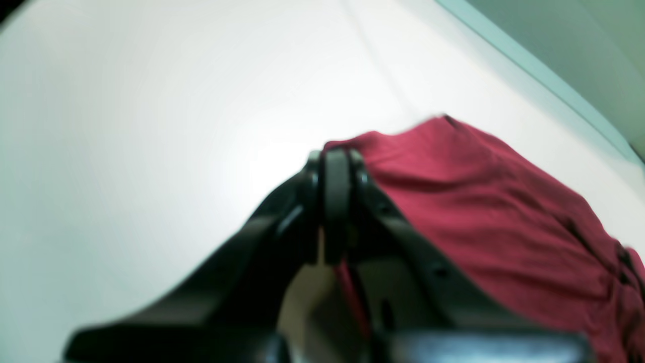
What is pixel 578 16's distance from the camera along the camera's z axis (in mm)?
422

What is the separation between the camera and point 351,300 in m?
0.21

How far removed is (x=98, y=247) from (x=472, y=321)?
0.661 feet

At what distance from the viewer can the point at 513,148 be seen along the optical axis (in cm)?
35.2

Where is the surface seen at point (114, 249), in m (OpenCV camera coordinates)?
(-0.131, 0.040, 0.167)

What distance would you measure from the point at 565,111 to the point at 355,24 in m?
0.40

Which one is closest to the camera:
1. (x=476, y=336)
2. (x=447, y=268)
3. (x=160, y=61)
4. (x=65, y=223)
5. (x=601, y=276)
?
(x=476, y=336)

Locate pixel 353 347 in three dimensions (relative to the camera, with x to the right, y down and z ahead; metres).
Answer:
(0.018, 0.117, 0.196)

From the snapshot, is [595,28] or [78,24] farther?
[595,28]

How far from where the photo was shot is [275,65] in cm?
26.7

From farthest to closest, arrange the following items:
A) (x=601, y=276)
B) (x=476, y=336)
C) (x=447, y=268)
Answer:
1. (x=601, y=276)
2. (x=447, y=268)
3. (x=476, y=336)

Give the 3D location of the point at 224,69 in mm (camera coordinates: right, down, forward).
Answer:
(-93, -103, 244)

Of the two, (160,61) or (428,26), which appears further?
(428,26)

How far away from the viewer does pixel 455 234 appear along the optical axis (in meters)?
0.25

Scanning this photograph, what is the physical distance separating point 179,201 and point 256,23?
20.0 cm

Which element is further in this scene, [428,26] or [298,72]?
[428,26]

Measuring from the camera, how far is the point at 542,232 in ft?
0.99

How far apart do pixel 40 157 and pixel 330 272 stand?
0.21 meters

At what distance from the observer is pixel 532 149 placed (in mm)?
378

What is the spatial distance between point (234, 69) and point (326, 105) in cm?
9.1

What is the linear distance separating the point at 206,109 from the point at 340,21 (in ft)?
0.68

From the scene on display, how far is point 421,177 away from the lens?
0.27m

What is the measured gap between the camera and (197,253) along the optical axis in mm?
182
